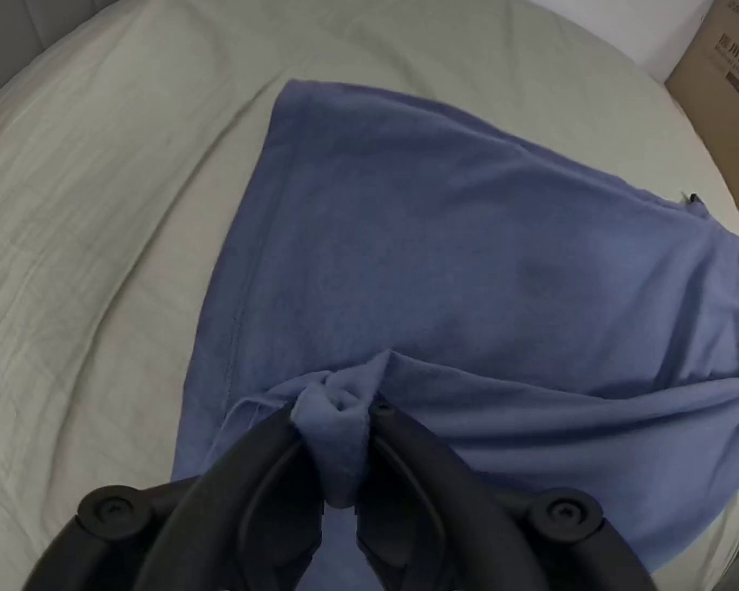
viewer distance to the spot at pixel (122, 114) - 14.8cm
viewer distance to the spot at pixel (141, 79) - 16.3cm
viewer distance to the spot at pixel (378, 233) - 14.3cm
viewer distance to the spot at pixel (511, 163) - 16.9cm
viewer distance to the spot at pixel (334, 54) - 19.3cm
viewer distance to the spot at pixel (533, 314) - 14.2cm
